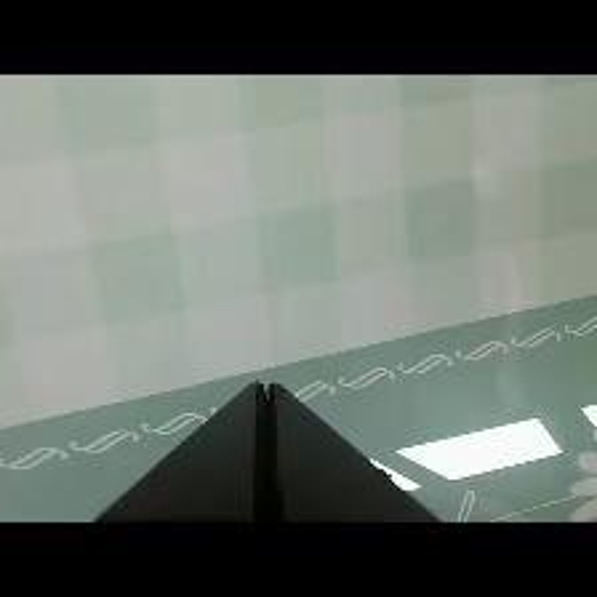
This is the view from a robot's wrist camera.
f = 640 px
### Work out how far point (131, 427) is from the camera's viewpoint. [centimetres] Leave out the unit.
31.5

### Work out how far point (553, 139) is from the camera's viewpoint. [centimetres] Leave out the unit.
33.2

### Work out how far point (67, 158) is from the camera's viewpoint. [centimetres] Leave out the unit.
27.5

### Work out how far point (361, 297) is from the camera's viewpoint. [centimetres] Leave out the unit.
32.8

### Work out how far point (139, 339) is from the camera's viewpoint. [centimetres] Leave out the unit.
30.4

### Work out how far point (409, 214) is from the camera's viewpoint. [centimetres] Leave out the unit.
32.2

